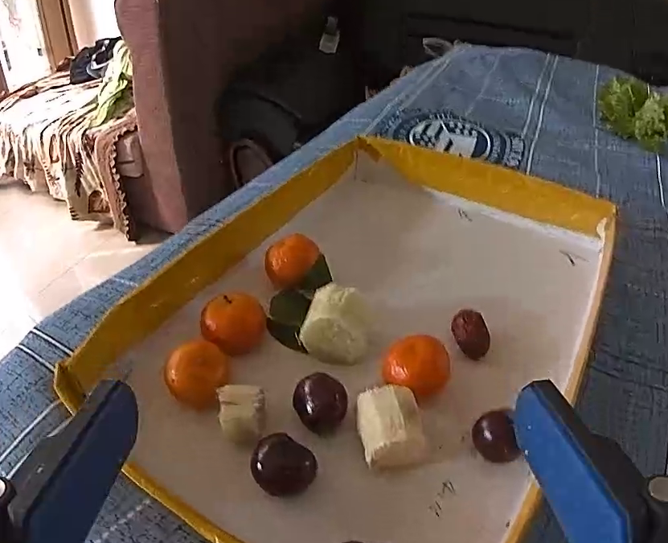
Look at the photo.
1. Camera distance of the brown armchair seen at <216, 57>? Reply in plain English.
Maybe 1.34 metres.
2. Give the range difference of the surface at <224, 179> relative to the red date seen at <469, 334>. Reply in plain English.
1.33 metres.
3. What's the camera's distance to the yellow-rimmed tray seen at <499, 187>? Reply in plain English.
About 0.37 metres.
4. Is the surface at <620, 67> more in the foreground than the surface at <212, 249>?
no
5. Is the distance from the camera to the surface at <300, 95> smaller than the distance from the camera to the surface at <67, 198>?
yes
